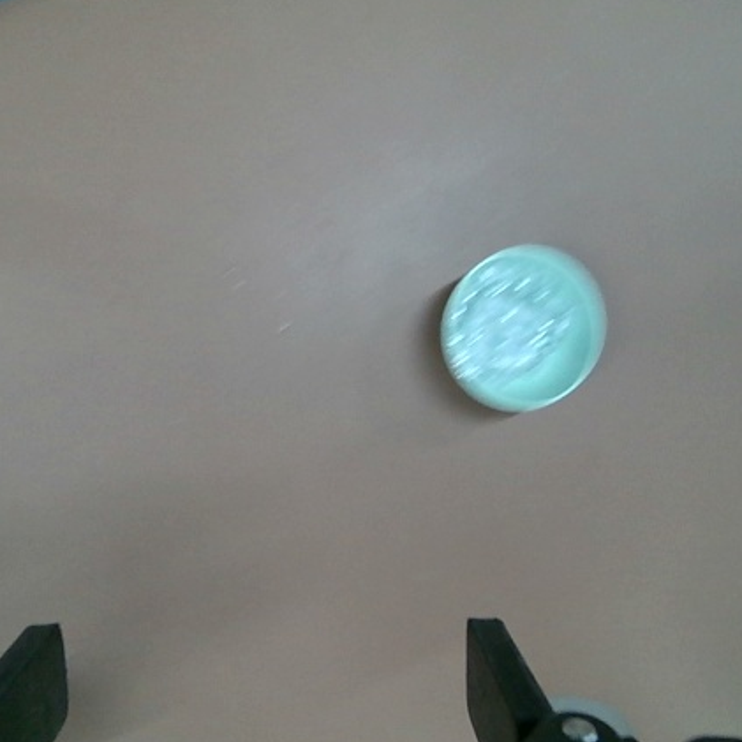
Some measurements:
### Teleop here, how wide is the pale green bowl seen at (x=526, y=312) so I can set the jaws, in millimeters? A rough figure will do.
144 mm

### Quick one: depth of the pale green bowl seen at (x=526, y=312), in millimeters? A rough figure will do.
597 mm

